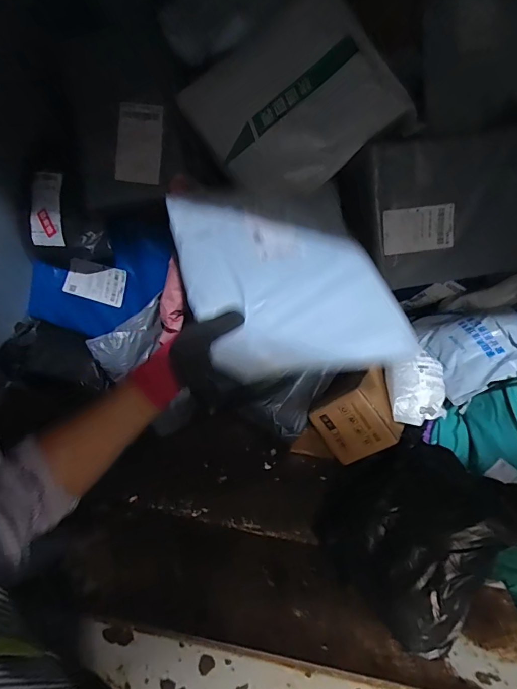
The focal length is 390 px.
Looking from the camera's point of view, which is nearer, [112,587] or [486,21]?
[112,587]

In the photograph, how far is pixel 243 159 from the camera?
64.4 centimetres

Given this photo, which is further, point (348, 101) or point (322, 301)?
point (348, 101)

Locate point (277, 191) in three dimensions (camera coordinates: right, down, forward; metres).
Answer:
(0.031, -0.253, 0.641)

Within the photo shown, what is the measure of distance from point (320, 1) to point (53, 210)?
0.590m

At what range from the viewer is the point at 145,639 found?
46.9 centimetres

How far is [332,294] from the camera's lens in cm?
51.5

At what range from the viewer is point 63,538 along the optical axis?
0.559 meters

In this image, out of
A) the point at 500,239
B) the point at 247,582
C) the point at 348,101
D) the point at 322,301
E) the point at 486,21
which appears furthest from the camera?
the point at 486,21

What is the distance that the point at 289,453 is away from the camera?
0.768m

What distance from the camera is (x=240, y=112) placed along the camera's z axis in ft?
2.380

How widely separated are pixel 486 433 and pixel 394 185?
442 mm

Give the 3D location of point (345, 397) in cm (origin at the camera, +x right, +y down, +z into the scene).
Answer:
(13.9, 8.3, 62.2)

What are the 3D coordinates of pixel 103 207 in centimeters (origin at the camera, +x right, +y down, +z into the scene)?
(-27.1, -24.1, 68.5)

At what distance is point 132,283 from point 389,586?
65.9 cm

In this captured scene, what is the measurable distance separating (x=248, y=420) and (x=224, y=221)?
388 mm

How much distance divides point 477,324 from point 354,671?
1.845 feet

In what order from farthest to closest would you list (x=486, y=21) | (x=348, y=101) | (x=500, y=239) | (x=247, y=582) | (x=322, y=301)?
(x=486, y=21) > (x=500, y=239) > (x=348, y=101) > (x=247, y=582) > (x=322, y=301)

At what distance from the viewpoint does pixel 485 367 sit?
0.653 meters

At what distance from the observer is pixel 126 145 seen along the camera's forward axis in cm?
69.5

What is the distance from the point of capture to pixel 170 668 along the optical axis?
0.454m

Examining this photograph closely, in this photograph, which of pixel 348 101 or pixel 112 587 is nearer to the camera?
pixel 112 587

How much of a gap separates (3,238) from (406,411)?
76.3cm
